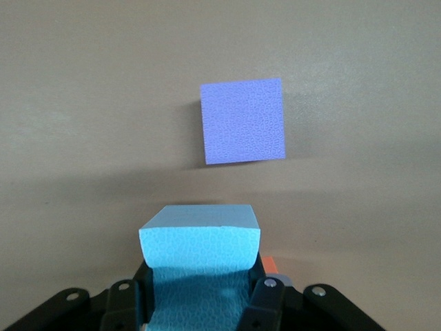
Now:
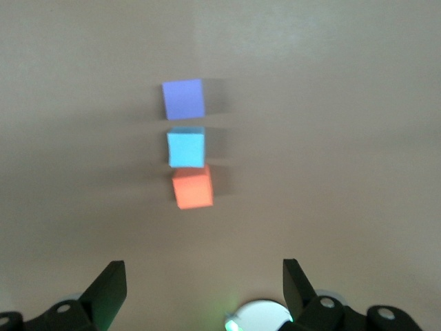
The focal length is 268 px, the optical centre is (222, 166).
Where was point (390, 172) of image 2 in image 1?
out of view
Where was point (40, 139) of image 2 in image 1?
out of view
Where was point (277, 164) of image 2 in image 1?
[407, 267]
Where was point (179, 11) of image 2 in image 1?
out of view
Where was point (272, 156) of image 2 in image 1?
[398, 250]
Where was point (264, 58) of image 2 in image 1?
[383, 62]
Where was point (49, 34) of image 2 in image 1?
out of view
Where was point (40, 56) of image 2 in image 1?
out of view
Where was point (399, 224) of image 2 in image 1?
out of view
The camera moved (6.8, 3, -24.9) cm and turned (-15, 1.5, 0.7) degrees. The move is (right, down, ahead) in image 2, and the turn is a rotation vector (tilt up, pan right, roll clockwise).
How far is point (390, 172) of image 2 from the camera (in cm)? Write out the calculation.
Same point in image 1: out of view, so can't triangulate
Depth by eye ≈ 54.5 cm
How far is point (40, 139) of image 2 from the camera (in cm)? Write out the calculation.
Same point in image 1: out of view, so can't triangulate
Depth by eye ≈ 50.3 cm
